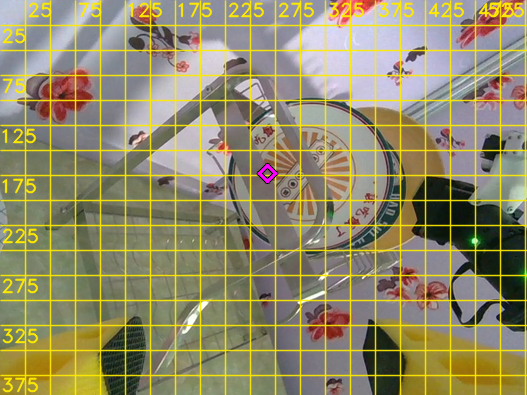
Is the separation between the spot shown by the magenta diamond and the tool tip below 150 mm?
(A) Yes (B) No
B

